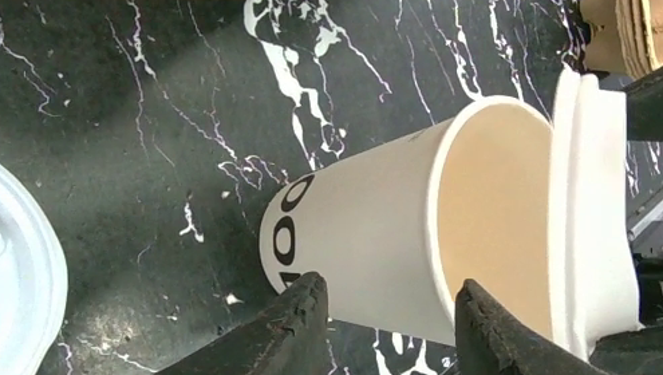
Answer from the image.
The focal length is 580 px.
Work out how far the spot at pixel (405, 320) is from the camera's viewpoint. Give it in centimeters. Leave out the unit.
18.3
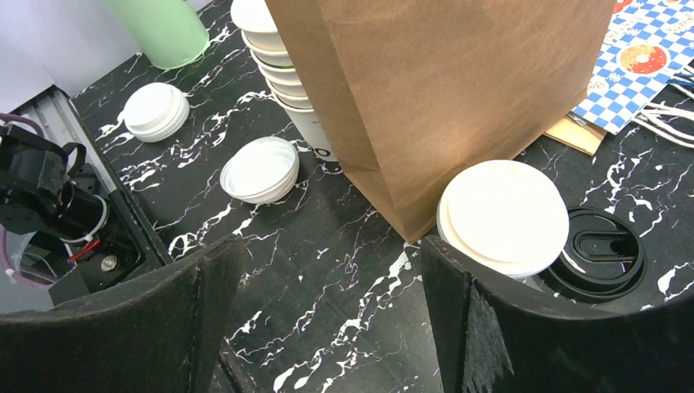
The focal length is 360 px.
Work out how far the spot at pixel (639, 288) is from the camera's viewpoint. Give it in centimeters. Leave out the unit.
31.9
